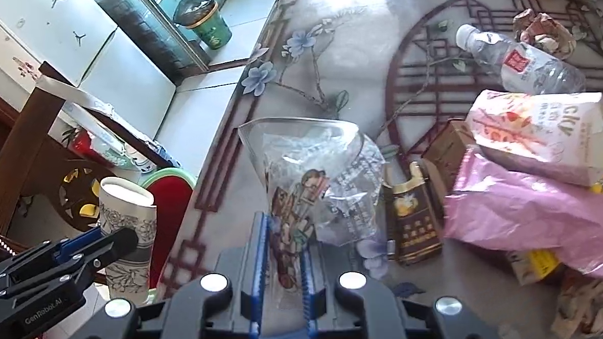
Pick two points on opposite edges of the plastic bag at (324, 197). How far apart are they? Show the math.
Actual span ≈ 4.6 cm
Edges: (269, 210), (381, 185)
Span in pixels = √((381 - 269)² + (210 - 185)²) = 115 px
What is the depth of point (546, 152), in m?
0.165
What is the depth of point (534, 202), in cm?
15.4
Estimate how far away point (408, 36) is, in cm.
38.9
